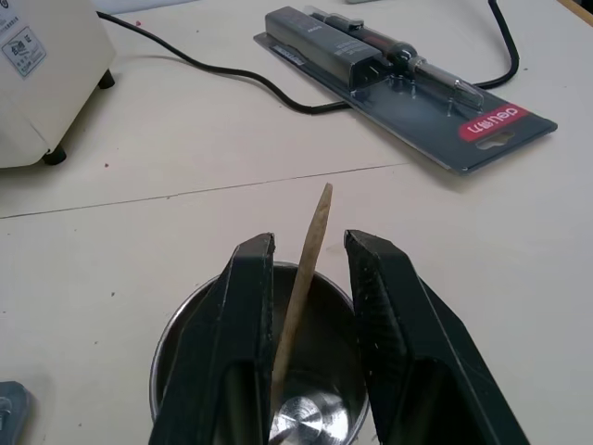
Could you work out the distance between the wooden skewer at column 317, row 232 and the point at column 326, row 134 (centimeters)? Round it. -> Close to 19 centimeters.
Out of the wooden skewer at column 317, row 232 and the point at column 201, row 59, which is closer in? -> Pretty sure it's the wooden skewer at column 317, row 232.
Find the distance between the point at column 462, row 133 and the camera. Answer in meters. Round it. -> It's 0.25 meters away.
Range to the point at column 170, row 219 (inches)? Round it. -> That's 10 inches.
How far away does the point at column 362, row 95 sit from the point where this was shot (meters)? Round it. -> That's 0.31 meters.
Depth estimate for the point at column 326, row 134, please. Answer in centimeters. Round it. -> It's 29 centimeters away.
